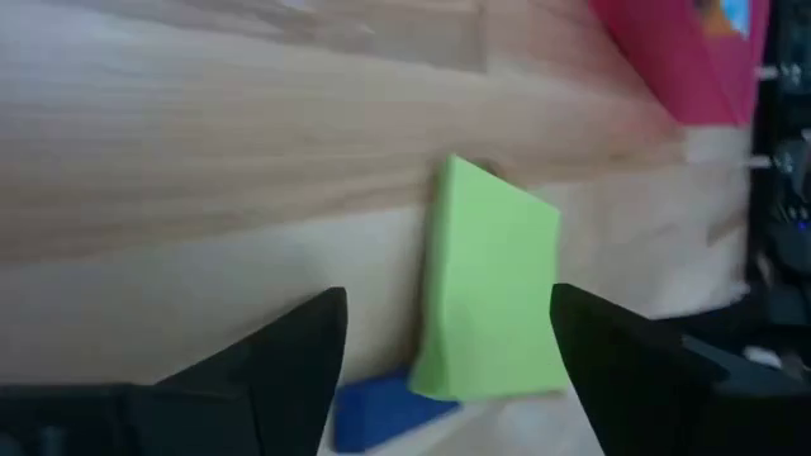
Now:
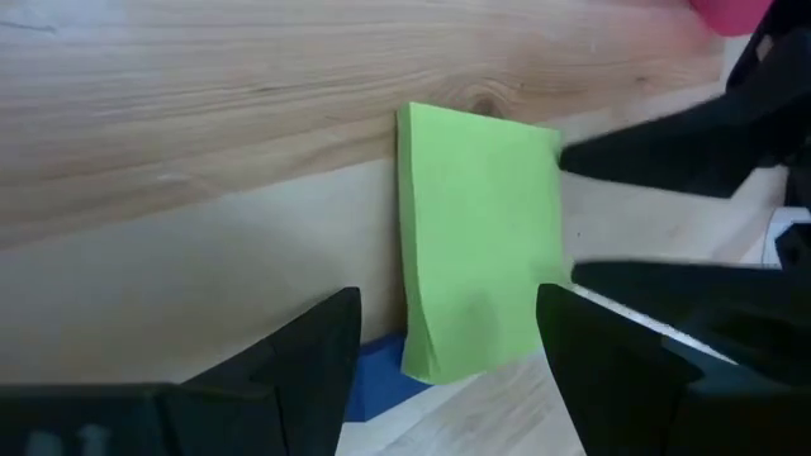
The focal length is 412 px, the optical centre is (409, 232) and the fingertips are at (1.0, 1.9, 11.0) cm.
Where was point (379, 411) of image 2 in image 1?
[378, 439]
